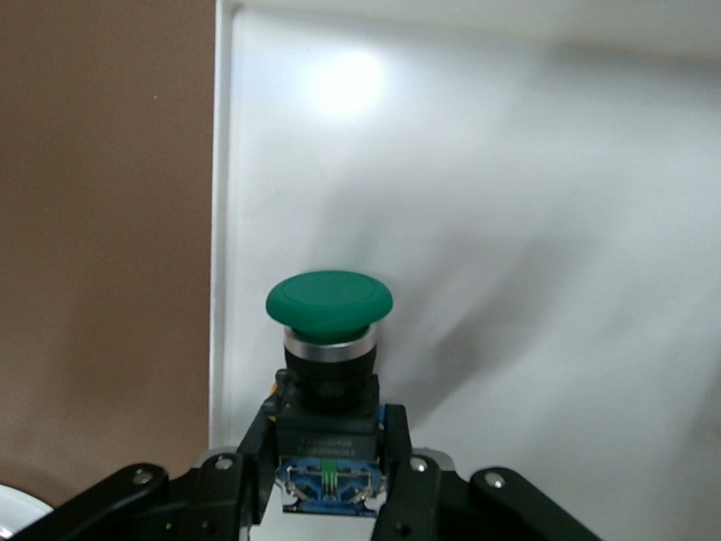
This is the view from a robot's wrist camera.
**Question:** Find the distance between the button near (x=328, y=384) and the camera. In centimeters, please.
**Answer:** 14.1 cm.

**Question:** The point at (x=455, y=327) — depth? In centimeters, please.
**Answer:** 23.7 cm.

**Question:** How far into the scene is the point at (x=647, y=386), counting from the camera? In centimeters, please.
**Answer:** 24.0 cm.

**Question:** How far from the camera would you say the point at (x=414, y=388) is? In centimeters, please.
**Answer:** 24.8 cm.

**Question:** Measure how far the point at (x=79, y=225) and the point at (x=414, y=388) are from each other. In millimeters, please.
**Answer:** 203 mm.

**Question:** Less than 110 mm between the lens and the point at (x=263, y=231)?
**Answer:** No.

